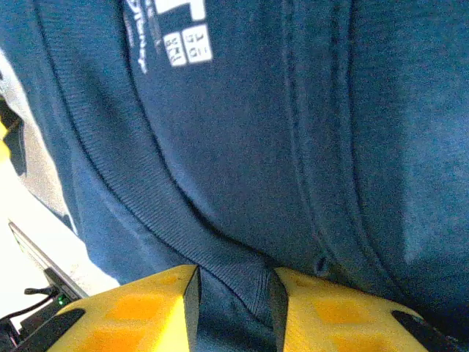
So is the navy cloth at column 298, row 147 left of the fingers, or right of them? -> Right
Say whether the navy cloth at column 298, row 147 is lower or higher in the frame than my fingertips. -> Higher
